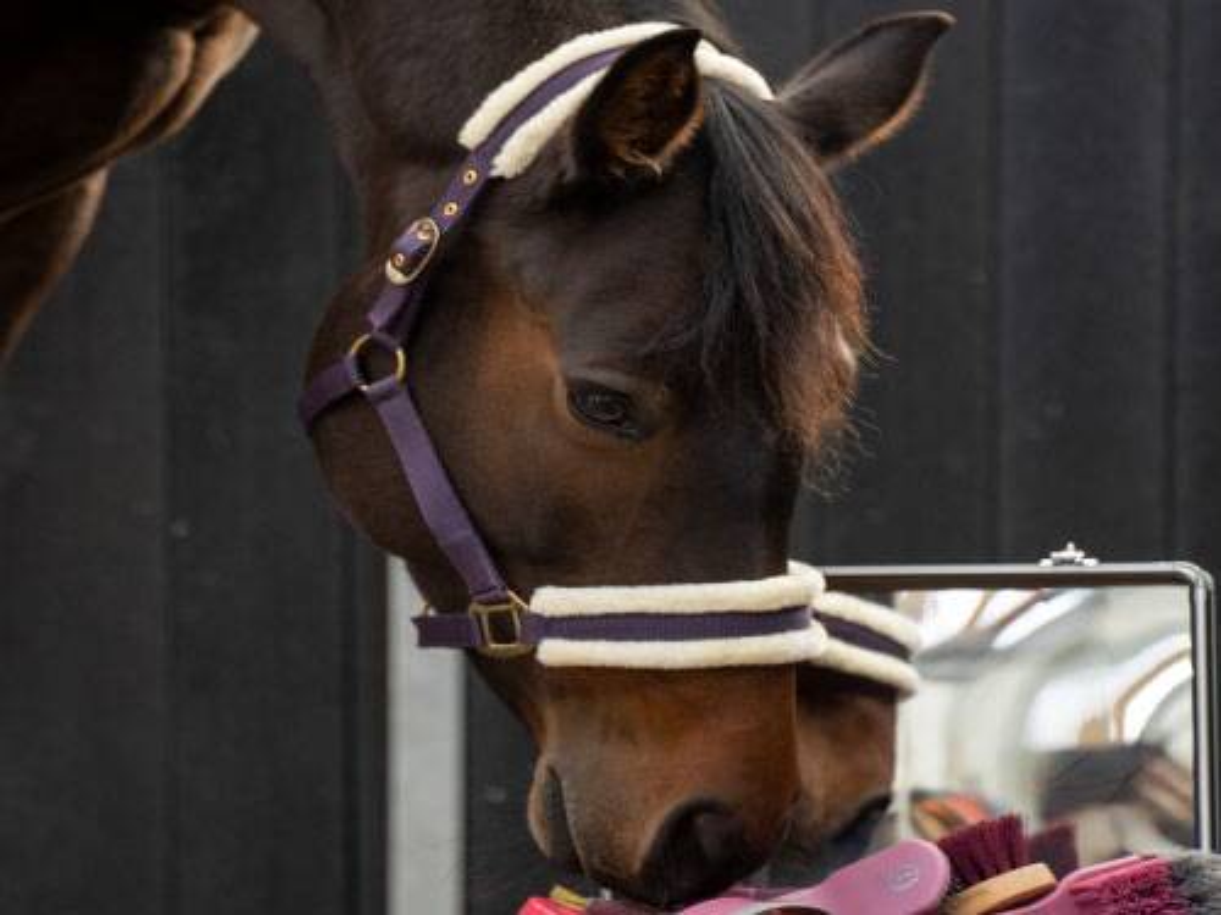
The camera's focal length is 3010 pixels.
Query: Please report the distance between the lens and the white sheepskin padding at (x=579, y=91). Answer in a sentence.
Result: Measured from the camera, the white sheepskin padding at (x=579, y=91) is 206.1 centimeters away.
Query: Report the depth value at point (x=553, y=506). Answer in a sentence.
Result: Point (x=553, y=506) sits 203.6 centimeters from the camera.
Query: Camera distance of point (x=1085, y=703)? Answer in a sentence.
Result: The distance between the lens and point (x=1085, y=703) is 222.5 centimeters.
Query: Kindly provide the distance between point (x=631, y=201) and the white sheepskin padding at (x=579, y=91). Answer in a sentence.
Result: Measured in 3D, the distance from point (x=631, y=201) to the white sheepskin padding at (x=579, y=91) is 8.4 centimeters.
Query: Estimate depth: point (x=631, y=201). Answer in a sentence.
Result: Point (x=631, y=201) appears at a camera distance of 205.3 centimeters.
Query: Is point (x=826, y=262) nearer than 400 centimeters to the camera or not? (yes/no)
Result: yes
